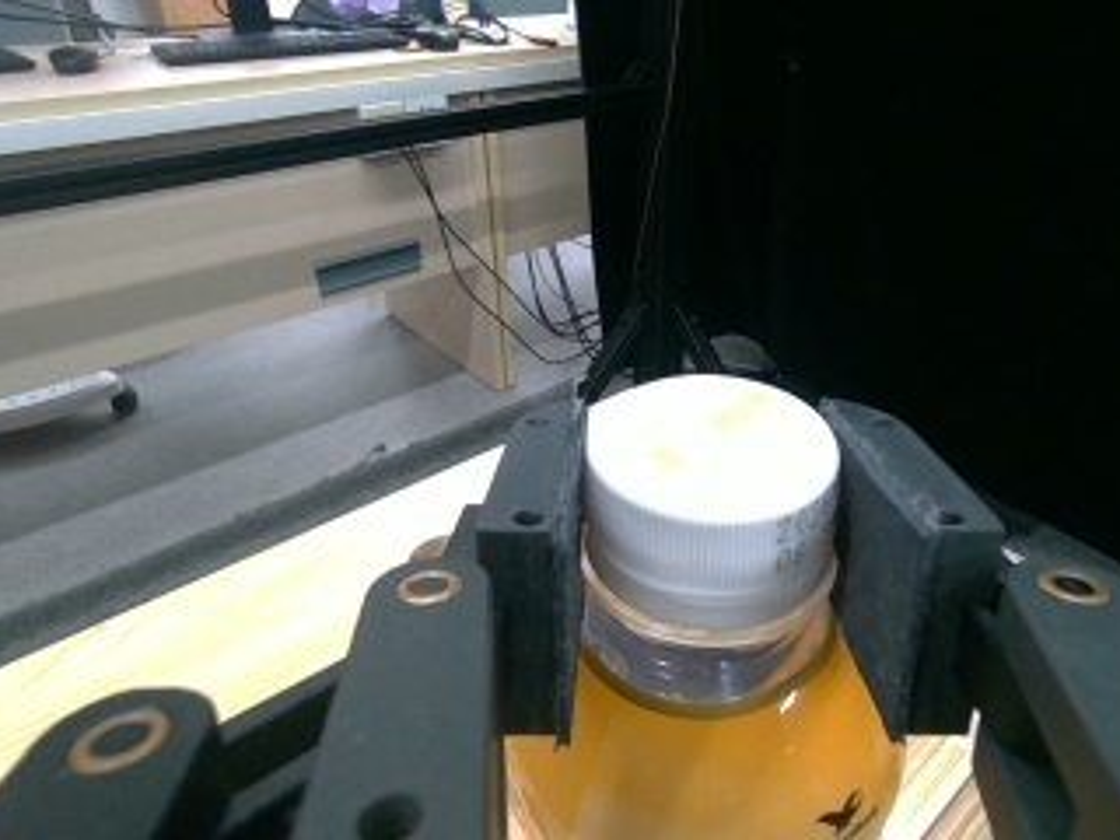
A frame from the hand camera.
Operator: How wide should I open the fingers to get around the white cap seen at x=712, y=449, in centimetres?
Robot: 2.8 centimetres
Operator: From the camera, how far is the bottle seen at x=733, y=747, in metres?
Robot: 0.085 metres
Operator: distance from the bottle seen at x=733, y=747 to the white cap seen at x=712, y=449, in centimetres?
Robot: 3.3 centimetres
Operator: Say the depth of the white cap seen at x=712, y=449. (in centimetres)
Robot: 8.9 centimetres
